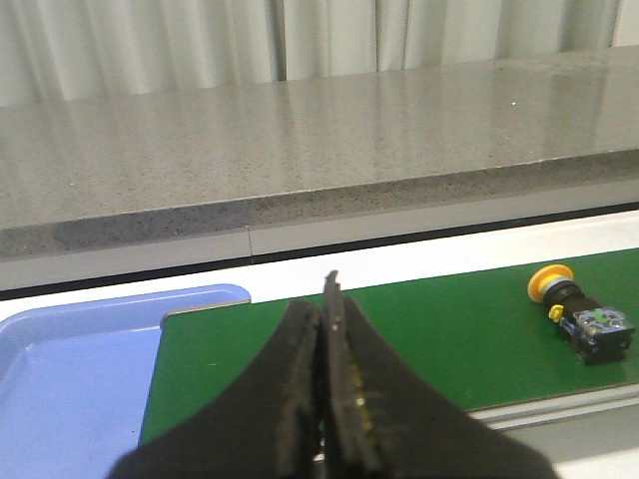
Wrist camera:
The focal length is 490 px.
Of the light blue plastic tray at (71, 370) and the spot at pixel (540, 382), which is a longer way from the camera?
The light blue plastic tray at (71, 370).
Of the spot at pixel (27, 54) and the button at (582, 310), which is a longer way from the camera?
The spot at pixel (27, 54).
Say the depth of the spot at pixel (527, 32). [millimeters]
1244 millimeters.
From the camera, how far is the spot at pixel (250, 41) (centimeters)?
112.6 centimeters.
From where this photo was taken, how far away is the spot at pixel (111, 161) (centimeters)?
73.6 centimeters.
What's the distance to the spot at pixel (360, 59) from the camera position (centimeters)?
117.7 centimeters.
